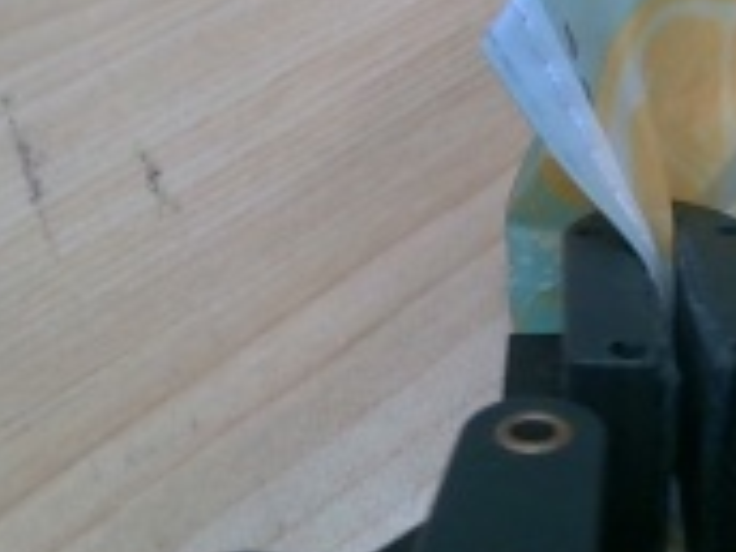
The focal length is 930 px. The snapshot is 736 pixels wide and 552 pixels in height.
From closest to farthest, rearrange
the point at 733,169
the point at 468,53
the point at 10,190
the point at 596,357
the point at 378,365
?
the point at 596,357
the point at 733,169
the point at 378,365
the point at 468,53
the point at 10,190

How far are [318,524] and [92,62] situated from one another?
10.8cm

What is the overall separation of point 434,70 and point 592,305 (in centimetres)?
9.2

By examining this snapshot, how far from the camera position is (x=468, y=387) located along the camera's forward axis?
0.14m

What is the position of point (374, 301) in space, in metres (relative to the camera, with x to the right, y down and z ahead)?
(0.002, 0.004, 0.153)

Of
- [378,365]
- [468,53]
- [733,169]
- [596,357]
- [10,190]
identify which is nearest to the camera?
[596,357]

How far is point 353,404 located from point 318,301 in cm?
1.9

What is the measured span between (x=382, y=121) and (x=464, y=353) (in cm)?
4.8

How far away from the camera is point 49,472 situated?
0.524 feet

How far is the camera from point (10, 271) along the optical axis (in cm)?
18.0

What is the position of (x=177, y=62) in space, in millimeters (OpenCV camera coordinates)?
(-36, -42, 190)

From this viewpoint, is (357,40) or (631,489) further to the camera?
(357,40)

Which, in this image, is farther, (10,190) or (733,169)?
(10,190)

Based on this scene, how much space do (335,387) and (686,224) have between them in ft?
0.22

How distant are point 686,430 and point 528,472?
0.03 m

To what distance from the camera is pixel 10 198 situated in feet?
0.62

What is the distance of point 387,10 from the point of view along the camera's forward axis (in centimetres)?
17.8

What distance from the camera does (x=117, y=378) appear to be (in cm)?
16.3

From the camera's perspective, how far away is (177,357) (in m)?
0.16

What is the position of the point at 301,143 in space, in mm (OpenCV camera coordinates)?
(-11, -24, 171)

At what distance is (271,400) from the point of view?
0.497 feet

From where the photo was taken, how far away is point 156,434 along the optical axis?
0.512 feet
